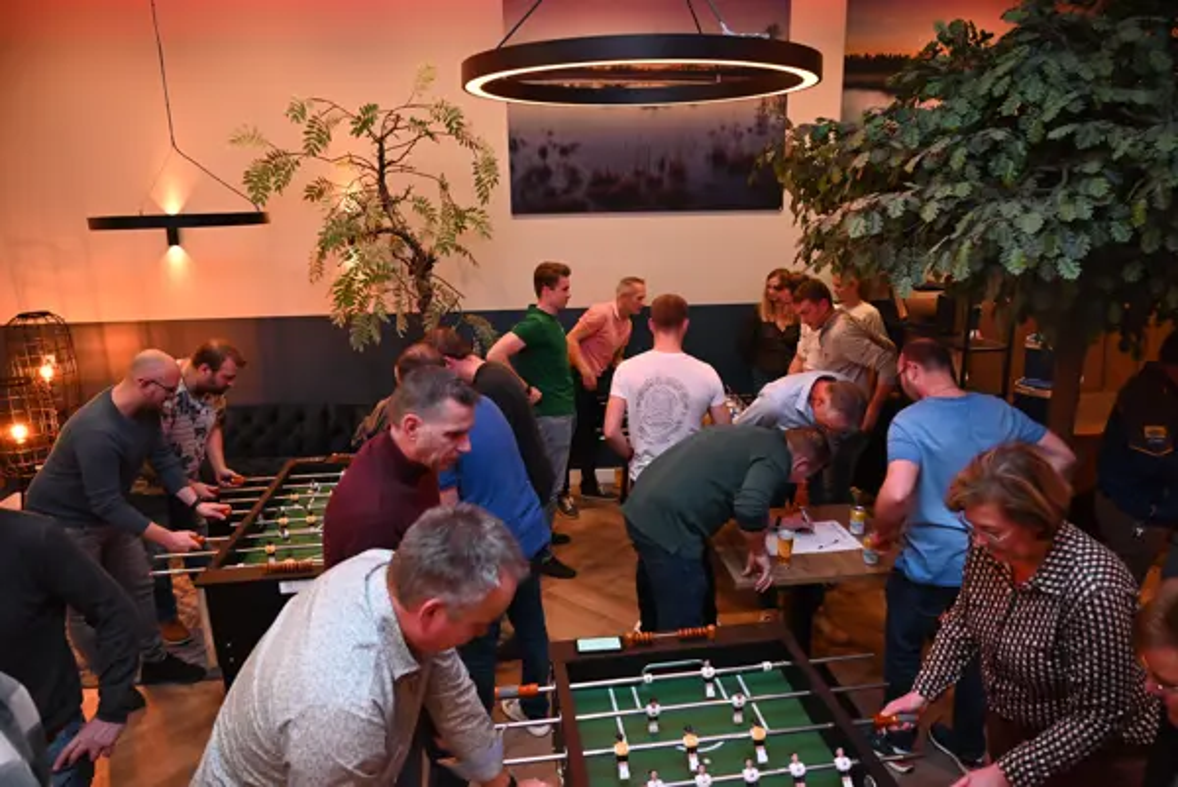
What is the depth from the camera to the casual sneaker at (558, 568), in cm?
478.5
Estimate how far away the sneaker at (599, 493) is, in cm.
598.1
